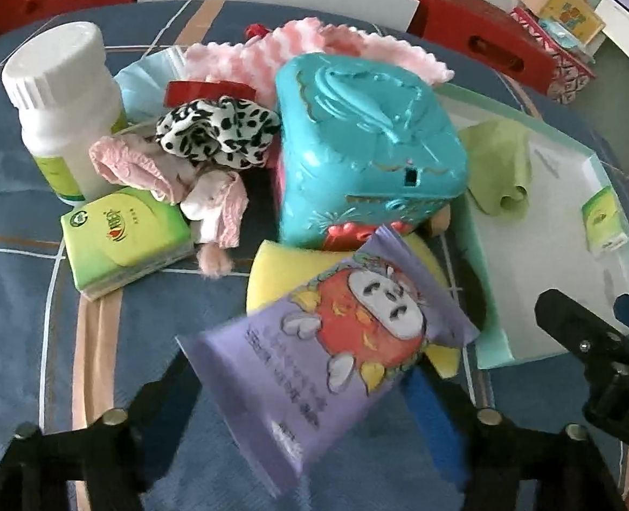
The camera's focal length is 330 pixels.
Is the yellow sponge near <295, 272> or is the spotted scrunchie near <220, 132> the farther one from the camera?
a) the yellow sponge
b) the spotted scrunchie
a
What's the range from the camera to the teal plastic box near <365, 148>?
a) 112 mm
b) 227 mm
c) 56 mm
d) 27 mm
a
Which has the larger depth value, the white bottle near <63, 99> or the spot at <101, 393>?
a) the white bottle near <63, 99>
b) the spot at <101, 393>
b
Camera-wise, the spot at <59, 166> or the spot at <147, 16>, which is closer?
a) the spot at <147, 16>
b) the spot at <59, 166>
b
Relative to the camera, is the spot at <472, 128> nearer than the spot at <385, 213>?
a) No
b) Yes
a
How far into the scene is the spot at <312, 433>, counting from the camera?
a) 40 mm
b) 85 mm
b
